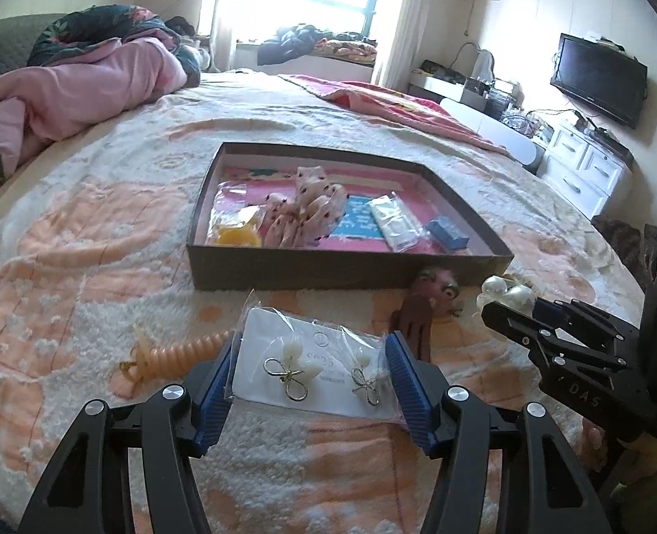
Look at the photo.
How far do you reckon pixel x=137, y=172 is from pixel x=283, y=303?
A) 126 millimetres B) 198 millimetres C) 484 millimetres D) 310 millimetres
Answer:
D) 310 millimetres
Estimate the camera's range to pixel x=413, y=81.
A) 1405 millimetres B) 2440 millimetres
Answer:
B) 2440 millimetres
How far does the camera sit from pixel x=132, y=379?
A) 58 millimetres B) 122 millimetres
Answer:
B) 122 millimetres
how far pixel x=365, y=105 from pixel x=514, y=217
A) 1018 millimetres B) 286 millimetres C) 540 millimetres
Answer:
C) 540 millimetres
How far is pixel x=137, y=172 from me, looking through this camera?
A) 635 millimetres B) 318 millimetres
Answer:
B) 318 millimetres
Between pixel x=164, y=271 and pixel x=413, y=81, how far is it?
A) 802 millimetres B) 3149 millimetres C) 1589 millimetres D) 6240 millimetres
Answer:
B) 3149 millimetres
